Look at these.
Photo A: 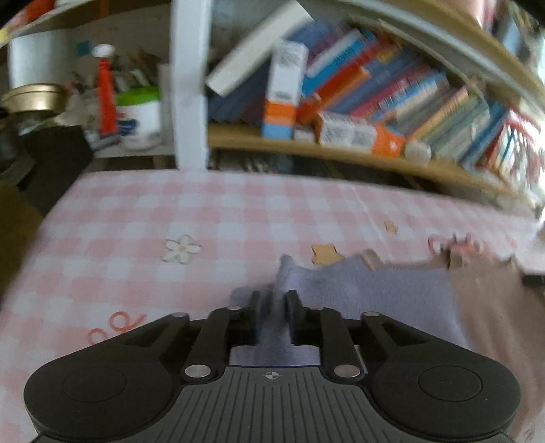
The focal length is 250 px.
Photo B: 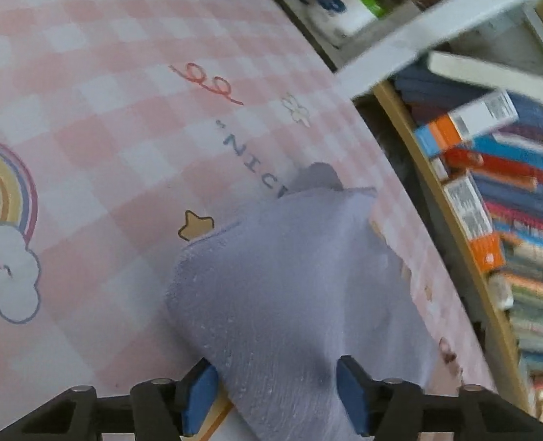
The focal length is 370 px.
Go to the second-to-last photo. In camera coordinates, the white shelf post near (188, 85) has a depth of 26.7 cm.
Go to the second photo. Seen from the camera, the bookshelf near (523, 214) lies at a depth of 45.7 cm.
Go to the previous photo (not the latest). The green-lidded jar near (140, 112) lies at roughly 33.3 cm from the camera.
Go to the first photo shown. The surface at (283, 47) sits 26.9 cm from the camera.
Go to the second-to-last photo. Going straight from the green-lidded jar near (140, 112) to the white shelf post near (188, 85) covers 12.5 cm.
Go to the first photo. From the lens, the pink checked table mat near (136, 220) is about 24.7 cm away.
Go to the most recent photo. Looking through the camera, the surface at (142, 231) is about 16.2 cm away.
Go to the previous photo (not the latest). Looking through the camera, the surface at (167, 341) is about 7.1 cm away.
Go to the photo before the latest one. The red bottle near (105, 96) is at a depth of 26.8 cm.
